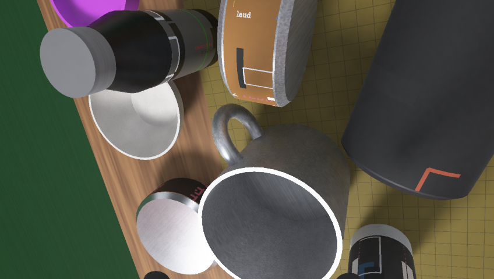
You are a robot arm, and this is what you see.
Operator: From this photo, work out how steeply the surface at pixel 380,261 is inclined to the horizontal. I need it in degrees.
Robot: Around 90 degrees.
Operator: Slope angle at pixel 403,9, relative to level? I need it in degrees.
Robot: Around 64 degrees.
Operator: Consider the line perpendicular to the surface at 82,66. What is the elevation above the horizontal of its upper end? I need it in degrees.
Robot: Around 90 degrees.
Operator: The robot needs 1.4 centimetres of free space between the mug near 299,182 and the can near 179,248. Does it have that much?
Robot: Yes.
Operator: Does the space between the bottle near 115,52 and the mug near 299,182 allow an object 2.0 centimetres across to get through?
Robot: Yes.
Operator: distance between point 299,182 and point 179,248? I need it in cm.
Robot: Around 15.9 centimetres.
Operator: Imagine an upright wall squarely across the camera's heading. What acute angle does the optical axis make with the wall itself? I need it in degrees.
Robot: Around 29 degrees.
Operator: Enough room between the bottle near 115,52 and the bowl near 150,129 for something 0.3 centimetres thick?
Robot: Yes.
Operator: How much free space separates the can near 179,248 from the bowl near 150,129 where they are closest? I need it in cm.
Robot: Around 3.0 centimetres.
